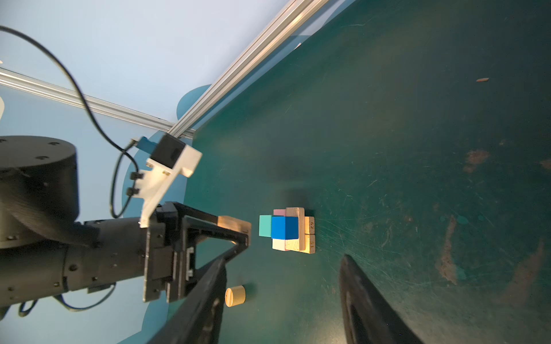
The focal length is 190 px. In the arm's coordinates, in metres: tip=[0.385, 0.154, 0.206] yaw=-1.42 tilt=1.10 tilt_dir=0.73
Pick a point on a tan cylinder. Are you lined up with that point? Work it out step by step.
Tan cylinder: at (236, 291)
Spot straight below the gripper: (399, 250)
Gap right in the picture ≈ -0.302 m
Gap up in the picture ≈ -0.078 m
Picture right, in the arm's axes = (cos(yaw), sin(yaw)) = (cos(-1.42), sin(-1.42)) = (0.150, -0.989)
Picture up, in the arm's axes = (-sin(yaw), cos(yaw)) = (0.989, 0.150)
Move = gap right × picture right + gap up × picture up = -0.302 × (0.150, -0.989) + (-0.078) × (0.989, 0.150) = (-0.122, 0.287) m
Target = tip + move = (0.385, 0.154) + (-0.122, 0.287) = (0.263, 0.441) m
Length of the move = √((-0.122)² + 0.287²) = 0.312 m
Lined up (within 0.02 m)? 0.312 ≥ 0.02, so no
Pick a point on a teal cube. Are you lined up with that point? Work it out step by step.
Teal cube: at (265, 224)
Spot straight below the gripper: (399, 250)
Gap right in the picture ≈ -0.168 m
Gap up in the picture ≈ 0.035 m
Picture right, in the arm's axes = (cos(yaw), sin(yaw)) = (cos(-1.42), sin(-1.42)) = (0.150, -0.989)
Picture up, in the arm's axes = (-sin(yaw), cos(yaw)) = (0.989, 0.150)
Move = gap right × picture right + gap up × picture up = -0.168 × (0.150, -0.989) + 0.035 × (0.989, 0.150) = (0.009, 0.171) m
Target = tip + move = (0.385, 0.154) + (0.009, 0.171) = (0.394, 0.325) m
Length of the move = √(0.009² + 0.171²) = 0.171 m
Lined up (within 0.02 m)? 0.171 ≥ 0.02, so no
